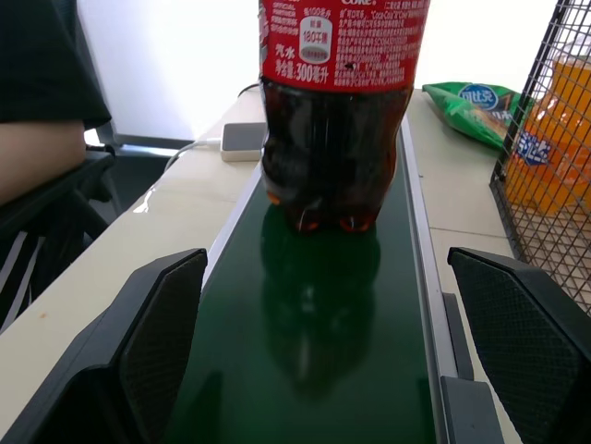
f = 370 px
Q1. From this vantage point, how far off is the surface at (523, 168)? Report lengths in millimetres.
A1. Looks like 291 mm.

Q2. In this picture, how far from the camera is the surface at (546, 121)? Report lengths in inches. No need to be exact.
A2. Depth: 10 in.

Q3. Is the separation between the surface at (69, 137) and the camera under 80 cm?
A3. Yes

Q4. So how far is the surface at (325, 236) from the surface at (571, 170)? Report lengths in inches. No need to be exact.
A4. Around 8 in.

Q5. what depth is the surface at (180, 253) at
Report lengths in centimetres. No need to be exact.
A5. That's 9 cm.

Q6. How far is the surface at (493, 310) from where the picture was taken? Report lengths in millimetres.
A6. Its depth is about 81 mm.

